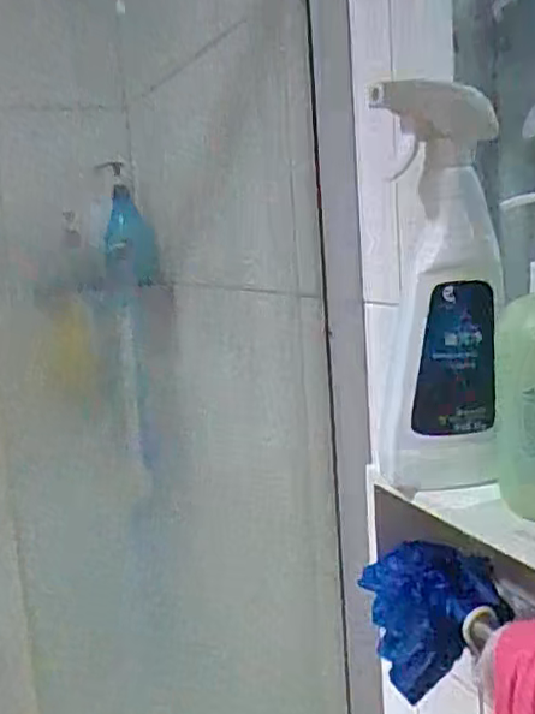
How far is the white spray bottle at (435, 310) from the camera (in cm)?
54.5
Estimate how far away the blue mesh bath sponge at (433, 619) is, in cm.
54.7
